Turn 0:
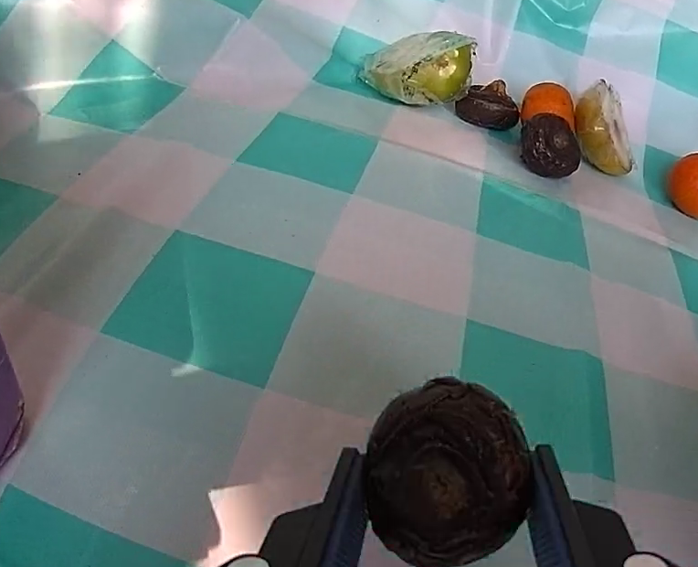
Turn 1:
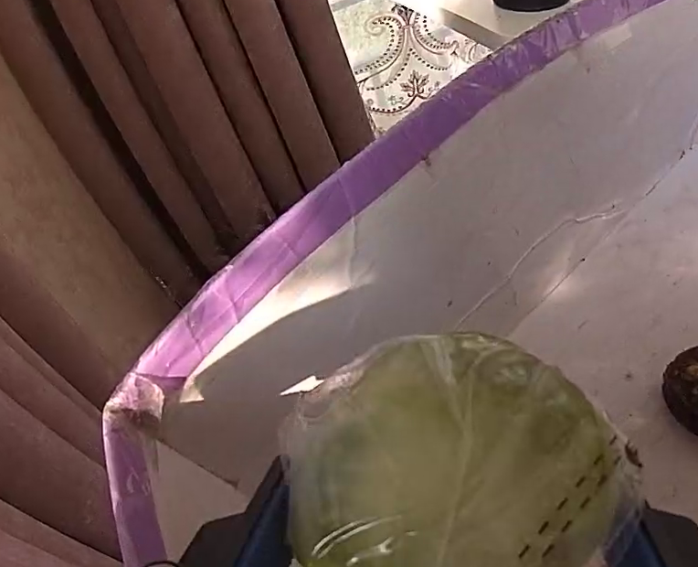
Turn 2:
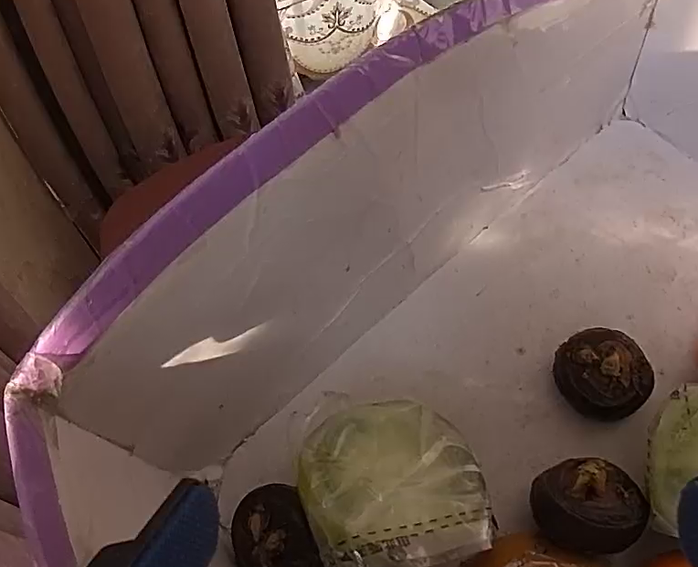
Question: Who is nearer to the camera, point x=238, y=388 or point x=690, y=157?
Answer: Point x=238, y=388

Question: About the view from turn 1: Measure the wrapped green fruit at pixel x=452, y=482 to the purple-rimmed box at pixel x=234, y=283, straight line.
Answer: 3.0 inches

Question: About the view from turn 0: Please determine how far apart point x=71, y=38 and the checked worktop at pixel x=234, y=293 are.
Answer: 7.1 inches

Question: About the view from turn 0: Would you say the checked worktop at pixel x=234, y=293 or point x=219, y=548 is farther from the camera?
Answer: The checked worktop at pixel x=234, y=293

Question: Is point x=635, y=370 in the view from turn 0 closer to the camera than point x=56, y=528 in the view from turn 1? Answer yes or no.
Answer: Yes

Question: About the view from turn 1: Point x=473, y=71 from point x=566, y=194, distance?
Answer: 3.2 inches

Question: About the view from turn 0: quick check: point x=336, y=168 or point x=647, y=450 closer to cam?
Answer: Point x=647, y=450

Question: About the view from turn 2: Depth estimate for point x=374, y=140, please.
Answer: 6.8 inches

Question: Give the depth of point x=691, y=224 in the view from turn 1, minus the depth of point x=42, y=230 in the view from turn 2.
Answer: -13.8 inches

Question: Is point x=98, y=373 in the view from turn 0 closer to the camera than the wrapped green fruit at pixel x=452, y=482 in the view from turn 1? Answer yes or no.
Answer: No

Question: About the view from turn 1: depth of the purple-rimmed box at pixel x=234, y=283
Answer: 5.5 inches

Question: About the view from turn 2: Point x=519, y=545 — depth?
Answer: 6.4 inches

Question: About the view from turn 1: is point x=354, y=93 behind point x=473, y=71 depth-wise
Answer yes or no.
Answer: Yes

